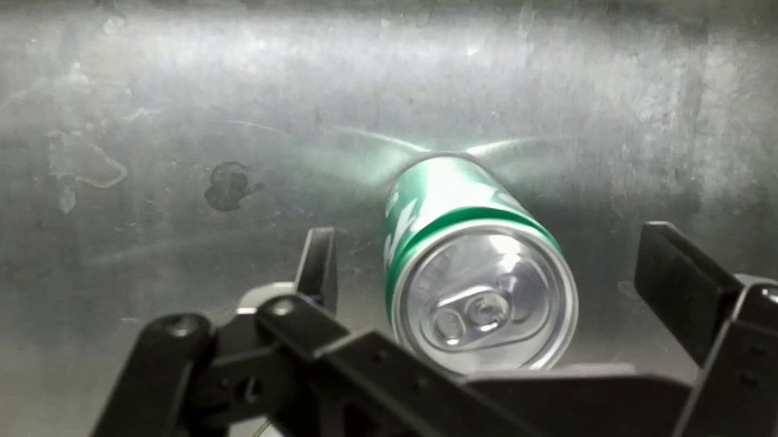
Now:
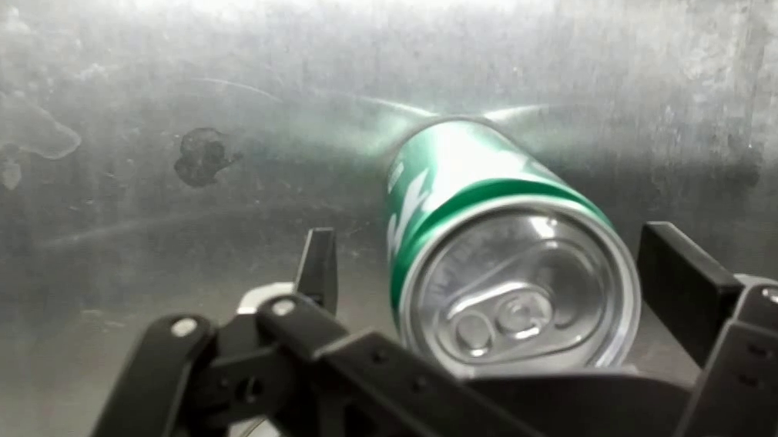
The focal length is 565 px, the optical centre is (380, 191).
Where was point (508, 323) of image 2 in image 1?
[475, 318]
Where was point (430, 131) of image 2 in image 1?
[421, 165]
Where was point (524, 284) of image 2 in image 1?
[488, 287]
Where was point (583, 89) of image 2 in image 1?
[551, 130]
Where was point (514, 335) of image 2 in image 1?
[480, 327]
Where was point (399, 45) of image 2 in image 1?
[396, 93]
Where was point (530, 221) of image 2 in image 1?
[494, 239]
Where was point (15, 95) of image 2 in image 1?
[73, 134]
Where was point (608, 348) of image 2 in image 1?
[556, 340]
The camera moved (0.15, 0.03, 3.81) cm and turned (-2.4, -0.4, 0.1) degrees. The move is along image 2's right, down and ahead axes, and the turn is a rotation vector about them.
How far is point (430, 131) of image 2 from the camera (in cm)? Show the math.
Match in image 1: (421, 165)
Lens distortion: small
Without the rotation = (421, 165) rotated by (2.4, 0.4, -0.1) degrees = (425, 141)
Disparity in y = 141 - 131 = 10 px
Pixels from centre = 141 - 191 = -50 px
Depth = (focal length * move down - pixels from centre * move ahead) / disparity = (565 * 0.03 - (-50) * 3.81) / 10 = (16.95 - (-190.5)) / 10 = 207.45 / 10 = 20.7 cm
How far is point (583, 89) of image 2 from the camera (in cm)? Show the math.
Match in image 1: (551, 130)
Lens distortion: small
Without the rotation = (551, 130) rotated by (2.4, 0.4, -0.1) degrees = (556, 105)
Disparity in x = 556 - 583 = -27 px
Pixels from centre = 556 - 380 = 176 px
Depth = (focal length * move right - pixels from centre * move ahead) / disparity = (565 * 0.15 - 176 * 3.81) / (-27) = (84.75 - 670.56) / (-27) = -585.81 / (-27) = 21.7 cm
